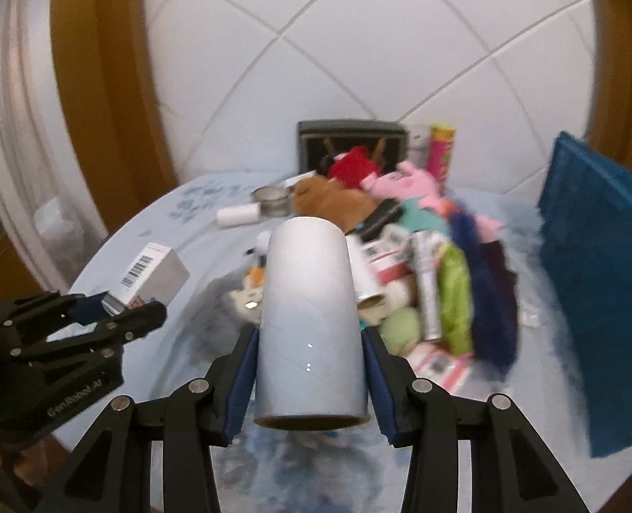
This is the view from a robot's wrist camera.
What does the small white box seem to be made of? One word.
Cardboard
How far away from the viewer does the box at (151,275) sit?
15.0 centimeters
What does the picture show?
A robot gripper holds a white tube above a table with a pile of colorful plush toys and packages, while another robot arm holds a small white box.
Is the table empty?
No, there is a pile of items on it.
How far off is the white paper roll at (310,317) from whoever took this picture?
10.3 centimeters
